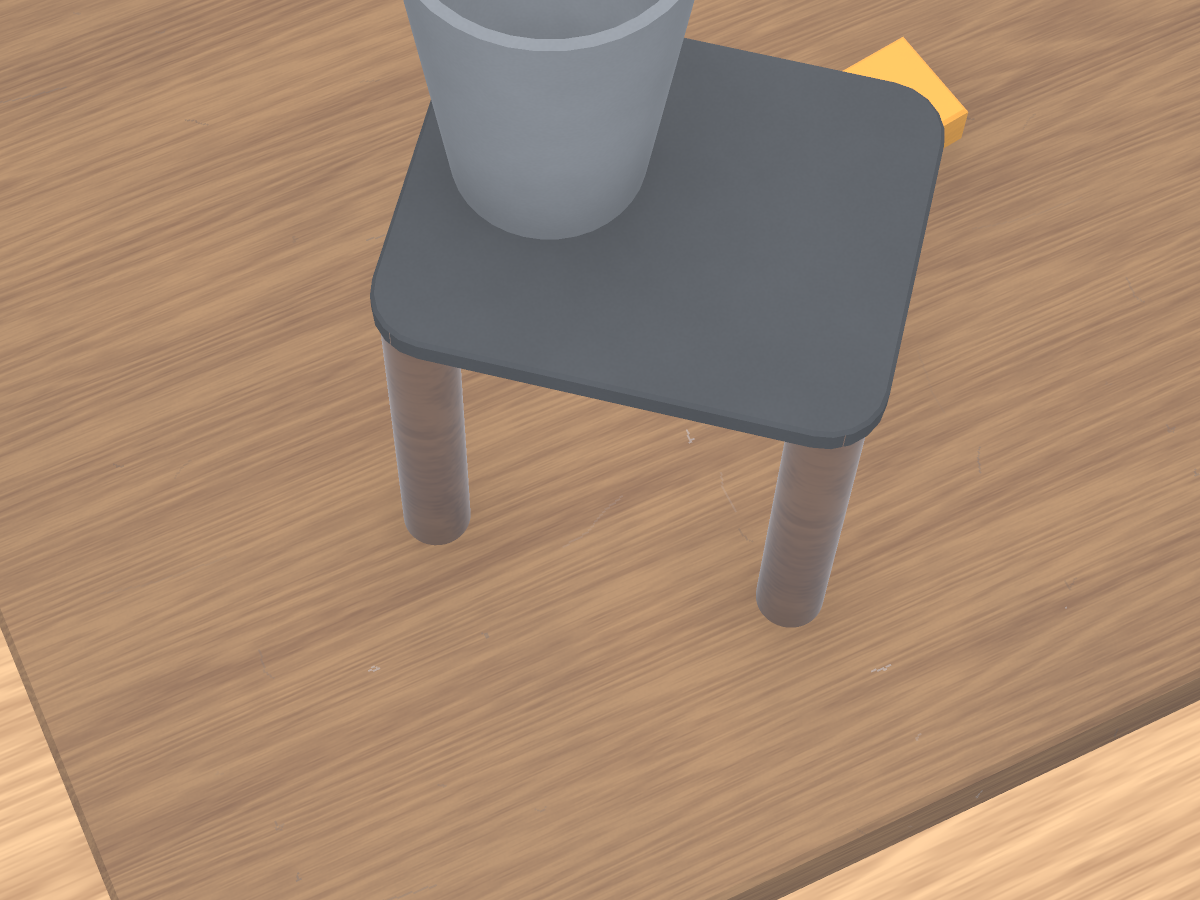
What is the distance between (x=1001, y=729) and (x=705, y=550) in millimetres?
94

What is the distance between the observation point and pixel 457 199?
607 mm

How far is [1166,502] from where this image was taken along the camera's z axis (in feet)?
2.32

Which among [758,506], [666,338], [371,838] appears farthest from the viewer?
[758,506]

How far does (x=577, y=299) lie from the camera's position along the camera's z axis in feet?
1.96

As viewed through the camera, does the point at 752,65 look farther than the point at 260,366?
No

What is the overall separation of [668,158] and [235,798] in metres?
0.20

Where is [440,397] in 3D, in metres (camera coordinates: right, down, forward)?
(-0.039, -0.013, 0.619)

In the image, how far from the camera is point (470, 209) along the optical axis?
0.61m

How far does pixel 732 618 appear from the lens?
68.9cm

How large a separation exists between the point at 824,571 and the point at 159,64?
0.871ft

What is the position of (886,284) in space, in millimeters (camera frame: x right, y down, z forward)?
(68, -39, 599)

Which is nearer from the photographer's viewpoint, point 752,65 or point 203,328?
point 752,65

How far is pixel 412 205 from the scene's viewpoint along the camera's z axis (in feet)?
1.99

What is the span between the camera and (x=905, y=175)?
61.3 centimetres

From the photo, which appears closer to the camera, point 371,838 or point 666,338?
point 666,338

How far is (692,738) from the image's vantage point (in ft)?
2.21

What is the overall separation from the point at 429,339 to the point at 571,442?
0.418 feet

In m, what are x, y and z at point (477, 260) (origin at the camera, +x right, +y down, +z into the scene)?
(-0.029, -0.045, 0.600)

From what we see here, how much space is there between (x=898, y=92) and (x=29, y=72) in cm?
28.4

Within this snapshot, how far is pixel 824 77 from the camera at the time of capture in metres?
0.62

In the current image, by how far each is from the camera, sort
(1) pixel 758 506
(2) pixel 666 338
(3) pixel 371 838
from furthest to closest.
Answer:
(1) pixel 758 506, (3) pixel 371 838, (2) pixel 666 338

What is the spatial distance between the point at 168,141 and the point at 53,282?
57 millimetres
